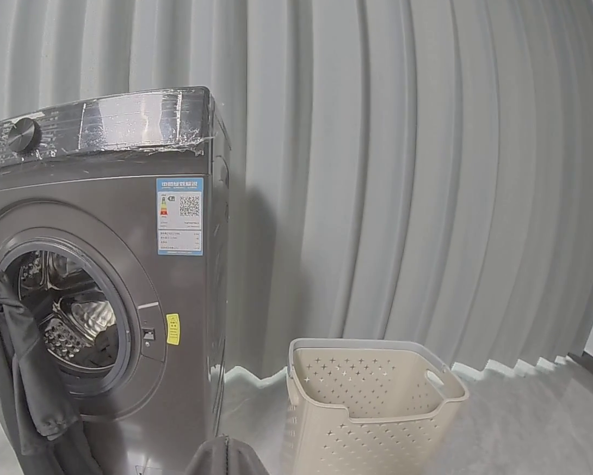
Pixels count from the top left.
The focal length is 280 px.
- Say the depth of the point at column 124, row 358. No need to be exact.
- 40 cm
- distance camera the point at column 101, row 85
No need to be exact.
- 76 cm
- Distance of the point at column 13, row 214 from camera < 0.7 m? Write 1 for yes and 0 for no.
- 1
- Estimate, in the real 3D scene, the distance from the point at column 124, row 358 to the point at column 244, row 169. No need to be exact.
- 72 cm
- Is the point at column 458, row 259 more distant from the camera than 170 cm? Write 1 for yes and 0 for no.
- 0
